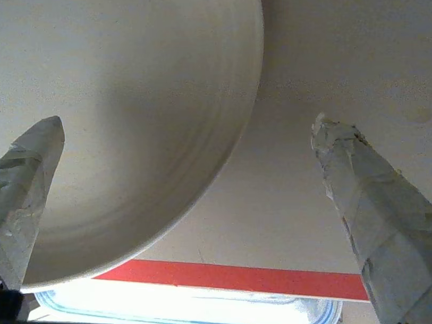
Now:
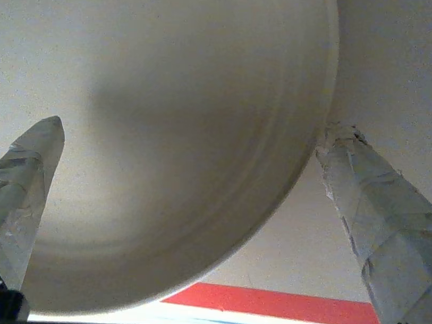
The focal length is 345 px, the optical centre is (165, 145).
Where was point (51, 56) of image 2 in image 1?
[20, 62]
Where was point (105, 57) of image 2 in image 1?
[69, 60]
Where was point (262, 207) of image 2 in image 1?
[203, 182]
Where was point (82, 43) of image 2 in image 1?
[48, 49]
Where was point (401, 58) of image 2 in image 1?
[327, 51]
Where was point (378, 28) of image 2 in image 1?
[307, 27]
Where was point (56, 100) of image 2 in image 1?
[25, 101]
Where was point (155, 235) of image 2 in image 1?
[115, 217]
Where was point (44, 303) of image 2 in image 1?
hidden
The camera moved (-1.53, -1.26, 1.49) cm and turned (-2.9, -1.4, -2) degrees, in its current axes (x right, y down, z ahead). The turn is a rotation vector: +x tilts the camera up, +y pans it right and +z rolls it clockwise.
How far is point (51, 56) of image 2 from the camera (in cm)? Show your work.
Same point in image 1: (20, 62)
Lens distortion: small
With the camera's turn undone = (20, 62) rotated by (2.9, 1.4, 2) degrees = (31, 39)
Parallax in x = 31 - 51 = -20 px
Pixels from centre = 31 - 165 = -134 px
Depth = (focal length · move right - pixels from centre · move ahead) / parallax = (345 · (-1.53) - (-134) · 1.49) / (-20) = (-527.85 - (-199.66)) / (-20) = -328.19 / (-20) = 16.4 cm
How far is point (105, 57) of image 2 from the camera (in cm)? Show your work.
Same point in image 1: (69, 60)
Lens distortion: small
With the camera's turn undone = (69, 60) rotated by (2.9, 1.4, 2) degrees = (80, 39)
Parallax in x = 80 - 105 = -25 px
Pixels from centre = 80 - 165 = -85 px
Depth = (focal length · move right - pixels from centre · move ahead) / parallax = (345 · (-1.53) - (-85) · 1.49) / (-25) = (-527.85 - (-126.65)) / (-25) = -401.2 / (-25) = 16.0 cm
